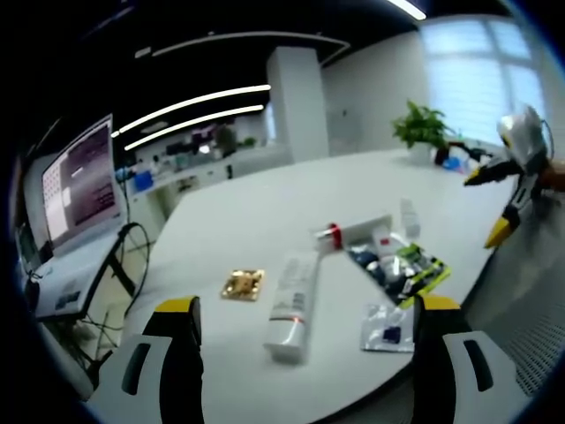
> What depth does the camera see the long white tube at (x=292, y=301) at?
I'd estimate 0.203 metres.
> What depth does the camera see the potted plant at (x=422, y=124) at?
I'd estimate 0.799 metres.
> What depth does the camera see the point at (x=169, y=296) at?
I'd estimate 0.253 metres.
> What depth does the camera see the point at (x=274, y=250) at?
I'd estimate 0.353 metres.
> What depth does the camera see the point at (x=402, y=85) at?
I'd estimate 1.826 metres.
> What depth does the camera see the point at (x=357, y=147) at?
I'd estimate 2.999 metres.
